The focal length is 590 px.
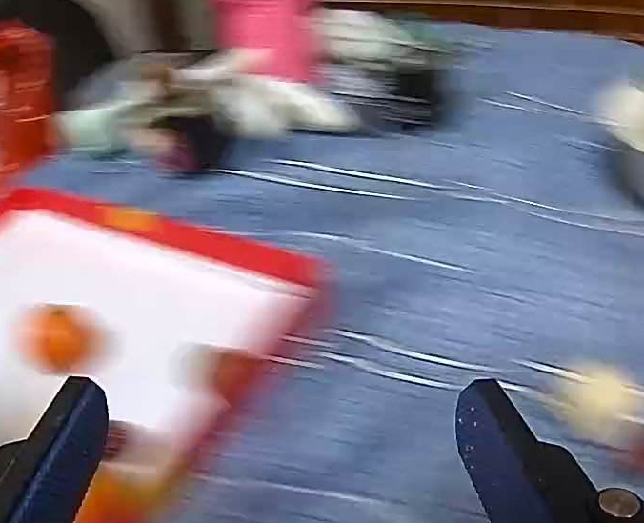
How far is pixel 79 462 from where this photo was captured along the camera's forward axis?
95 mm

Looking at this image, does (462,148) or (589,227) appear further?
(462,148)

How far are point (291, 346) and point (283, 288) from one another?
0.133 feet

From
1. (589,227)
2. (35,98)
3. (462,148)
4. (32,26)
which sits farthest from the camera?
(32,26)

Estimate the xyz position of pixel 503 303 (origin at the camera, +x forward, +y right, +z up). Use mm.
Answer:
(274, 88, -21)

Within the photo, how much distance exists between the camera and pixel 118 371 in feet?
0.89

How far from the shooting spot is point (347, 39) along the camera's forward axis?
0.55 m

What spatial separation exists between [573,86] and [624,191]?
163 mm

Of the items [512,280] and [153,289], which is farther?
[153,289]

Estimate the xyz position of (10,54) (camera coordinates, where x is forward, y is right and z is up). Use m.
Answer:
(0.786, -0.486, 0.322)

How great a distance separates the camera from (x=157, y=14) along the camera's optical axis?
162.8 cm

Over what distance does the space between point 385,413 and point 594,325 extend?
11.0 centimetres

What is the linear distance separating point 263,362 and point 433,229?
0.428 ft

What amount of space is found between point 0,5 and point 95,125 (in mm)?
1063

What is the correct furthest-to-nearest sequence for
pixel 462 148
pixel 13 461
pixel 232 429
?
pixel 462 148 > pixel 232 429 > pixel 13 461

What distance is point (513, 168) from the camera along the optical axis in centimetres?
37.5

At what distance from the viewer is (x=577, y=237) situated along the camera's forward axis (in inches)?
12.12

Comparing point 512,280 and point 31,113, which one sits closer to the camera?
point 512,280

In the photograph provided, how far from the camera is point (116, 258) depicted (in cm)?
34.4

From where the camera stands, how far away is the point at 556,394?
23.0 cm

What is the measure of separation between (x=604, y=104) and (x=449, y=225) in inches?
8.88

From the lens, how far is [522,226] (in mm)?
320

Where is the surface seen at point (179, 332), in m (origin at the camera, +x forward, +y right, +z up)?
(0.288, -0.071, -0.036)
